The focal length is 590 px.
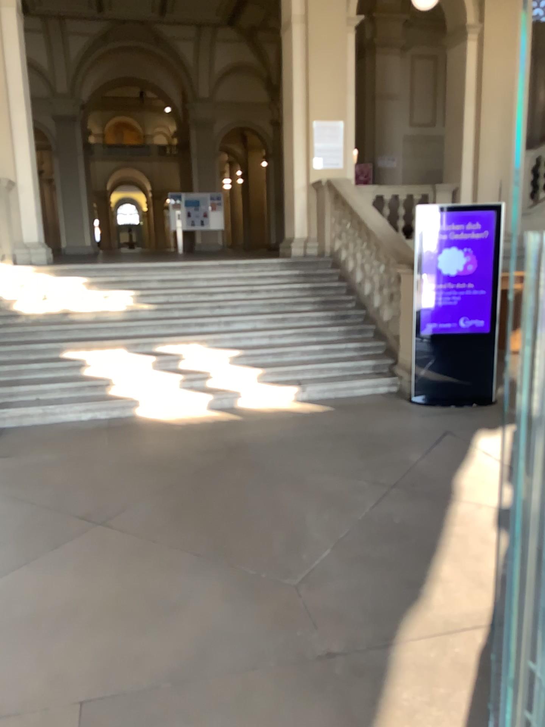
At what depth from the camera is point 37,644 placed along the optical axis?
7.57ft

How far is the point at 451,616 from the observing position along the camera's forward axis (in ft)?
8.02

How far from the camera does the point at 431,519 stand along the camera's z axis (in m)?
3.27

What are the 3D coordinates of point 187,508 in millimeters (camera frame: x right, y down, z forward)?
(-489, 890, 3461)

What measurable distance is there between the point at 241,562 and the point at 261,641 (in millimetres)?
590

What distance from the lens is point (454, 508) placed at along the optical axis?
339 centimetres

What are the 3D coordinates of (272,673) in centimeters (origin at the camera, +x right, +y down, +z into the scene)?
(0, 114, 213)

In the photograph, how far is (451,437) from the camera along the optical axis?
4.55m

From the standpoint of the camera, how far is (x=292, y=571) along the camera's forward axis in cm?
278

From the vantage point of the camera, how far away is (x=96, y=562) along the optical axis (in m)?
2.89

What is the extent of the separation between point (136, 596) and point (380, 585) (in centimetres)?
109

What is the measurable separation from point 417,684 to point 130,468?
8.33ft

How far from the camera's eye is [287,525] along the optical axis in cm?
323

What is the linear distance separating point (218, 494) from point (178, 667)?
150 cm

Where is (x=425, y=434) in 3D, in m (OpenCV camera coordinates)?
(1.20, 0.62, 4.63)

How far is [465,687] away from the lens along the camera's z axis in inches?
80.8
